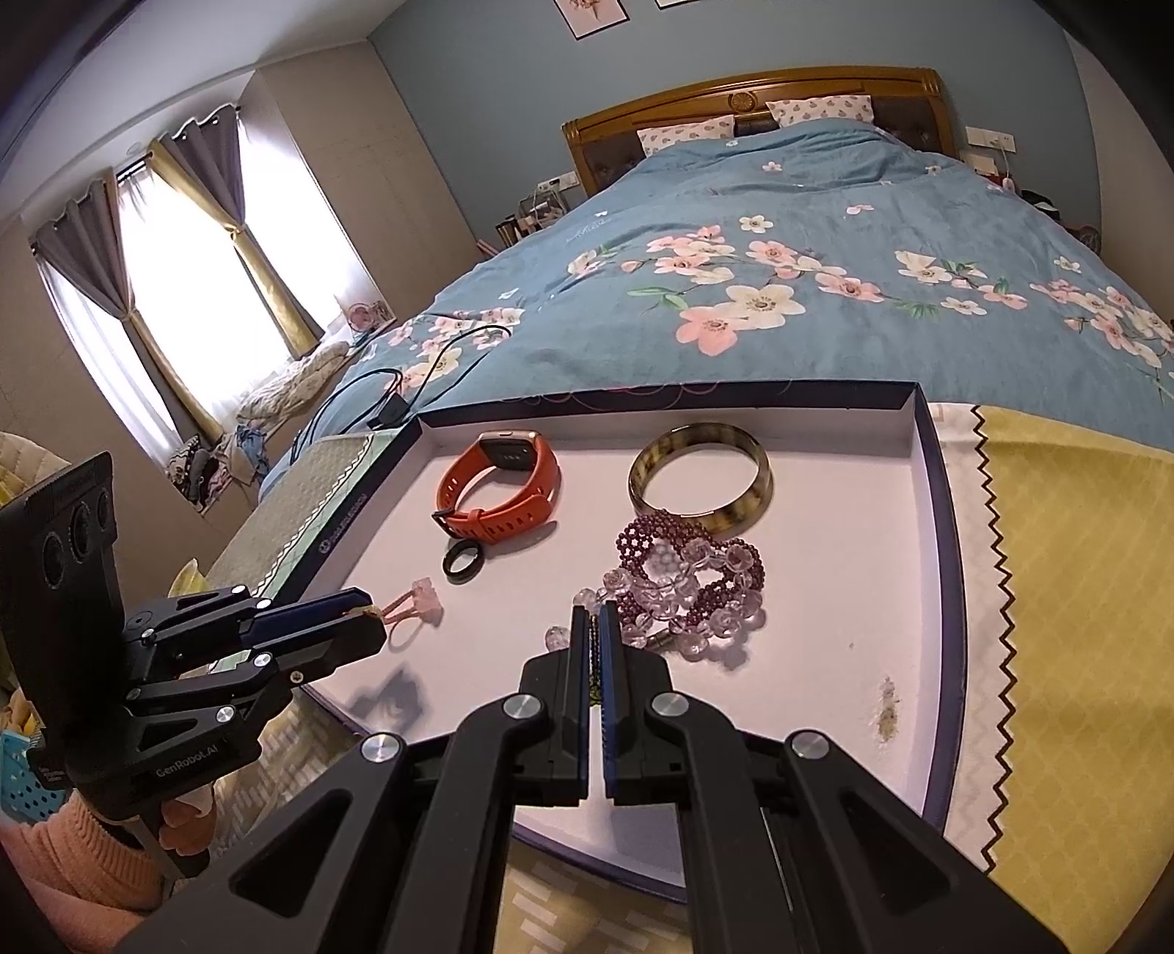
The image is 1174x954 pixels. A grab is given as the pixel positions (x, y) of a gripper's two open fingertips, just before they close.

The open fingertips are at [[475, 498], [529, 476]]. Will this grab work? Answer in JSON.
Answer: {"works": false, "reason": "too_narrow"}

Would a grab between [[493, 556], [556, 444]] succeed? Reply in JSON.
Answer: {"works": true}

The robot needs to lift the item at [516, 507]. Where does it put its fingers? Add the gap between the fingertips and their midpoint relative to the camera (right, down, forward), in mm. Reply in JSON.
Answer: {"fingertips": [[433, 552], [572, 451]], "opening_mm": 90, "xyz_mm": [-45, -4, 229]}

